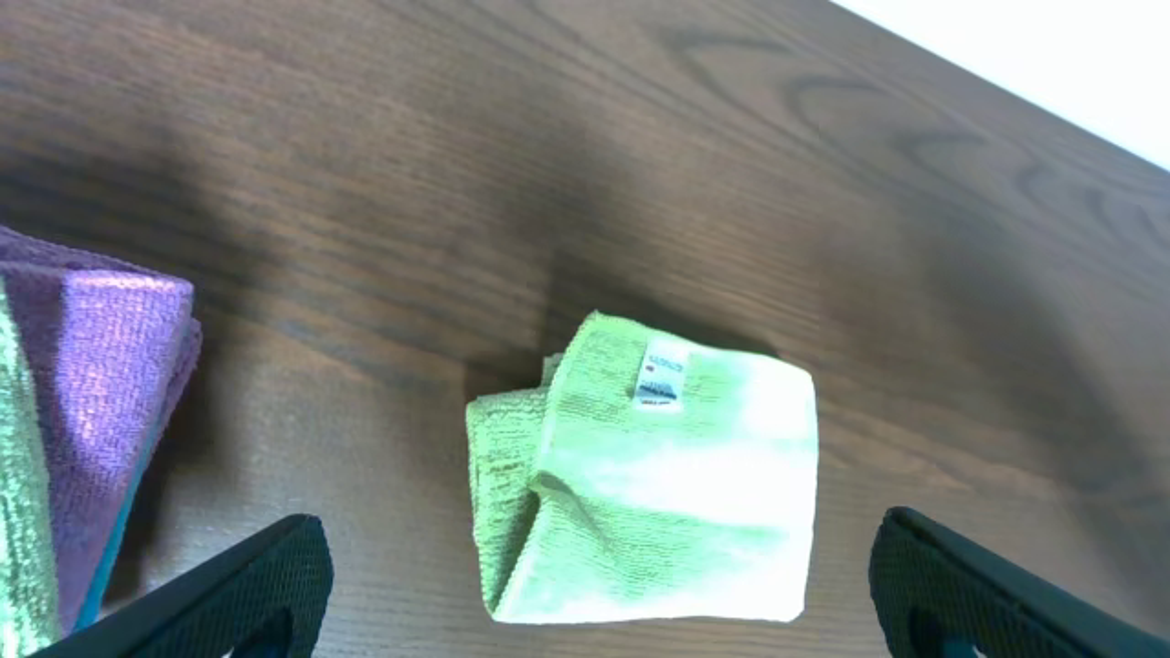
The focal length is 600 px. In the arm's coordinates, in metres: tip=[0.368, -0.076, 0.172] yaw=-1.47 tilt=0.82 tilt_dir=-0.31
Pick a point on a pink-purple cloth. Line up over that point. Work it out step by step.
Pink-purple cloth: at (106, 326)
Spot straight below the gripper: (419, 513)
Error right in the picture ≈ -0.099 m
Error up in the picture ≈ 0.050 m
Picture right, in the arm's axes = (cos(yaw), sin(yaw)) = (cos(-1.47), sin(-1.47)) = (0.101, -0.995)
Picture up, in the arm's axes = (-sin(yaw), cos(yaw)) = (0.995, 0.101)
Move = error right × picture right + error up × picture up = -0.099 × (0.101, -0.995) + 0.050 × (0.995, 0.101) = (0.040, 0.104) m
Target = tip + move = (0.368, -0.076) + (0.040, 0.104) = (0.408, 0.028) m
Length of the move = √(0.040² + 0.104²) = 0.111 m
Lined up already (within 0.02 m)? 0.111 ≥ 0.02, so no
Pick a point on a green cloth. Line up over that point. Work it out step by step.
Green cloth: at (644, 503)
Spot straight below the gripper: (419, 513)
Error right in the picture ≈ 0.087 m
Error up in the picture ≈ 0.005 m
Picture right, in the arm's axes = (cos(yaw), sin(yaw)) = (cos(-1.47), sin(-1.47)) = (0.101, -0.995)
Picture up, in the arm's axes = (-sin(yaw), cos(yaw)) = (0.995, 0.101)
Move = error right × picture right + error up × picture up = 0.087 × (0.101, -0.995) + 0.005 × (0.995, 0.101) = (0.014, -0.086) m
Target = tip + move = (0.368, -0.076) + (0.014, -0.086) = (0.382, -0.162) m
Length of the move = √(0.014² + (-0.086)²) = 0.087 m
Lined up already (within 0.02 m)? 0.087 ≥ 0.02, so no
